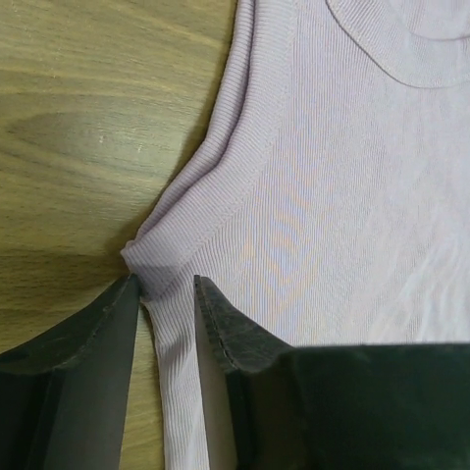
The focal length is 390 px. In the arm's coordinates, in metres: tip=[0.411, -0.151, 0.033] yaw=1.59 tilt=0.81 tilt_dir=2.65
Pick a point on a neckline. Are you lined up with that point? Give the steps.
Neckline: pixel (423, 63)
Spot straight below the gripper: (154, 275)
Error right in the image ≈ 0.162 m
Error up in the image ≈ 0.099 m
Image right, in the arm's axes = (cos(yaw), sin(yaw)) = (cos(1.59), sin(1.59)) = (-0.019, 1.000)
Image up, in the arm's axes = (-sin(yaw), cos(yaw)) = (-1.000, -0.019)
Move = error right · image right + error up · image up = 0.162 · (-0.019, 1.000) + 0.099 · (-1.000, -0.019) = (-0.102, 0.160) m
Goal = tip + move = (0.411, -0.151) + (-0.102, 0.160) = (0.309, 0.009) m
Length of the move = √((-0.102)² + 0.160²) = 0.190 m
Lined up (within 0.02 m)? 0.190 ≥ 0.02, so no
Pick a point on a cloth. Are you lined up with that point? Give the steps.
Cloth: pixel (331, 201)
Spot straight below the gripper: (154, 275)
Error right in the image ≈ 0.103 m
Error up in the image ≈ 0.025 m
Image right, in the arm's axes = (cos(yaw), sin(yaw)) = (cos(1.59), sin(1.59)) = (-0.019, 1.000)
Image up, in the arm's axes = (-sin(yaw), cos(yaw)) = (-1.000, -0.019)
Move = error right · image right + error up · image up = 0.103 · (-0.019, 1.000) + 0.025 · (-1.000, -0.019) = (-0.027, 0.103) m
Goal = tip + move = (0.411, -0.151) + (-0.027, 0.103) = (0.384, -0.048) m
Length of the move = √((-0.027)² + 0.103²) = 0.106 m
Lined up (within 0.02 m)? 0.106 ≥ 0.02, so no
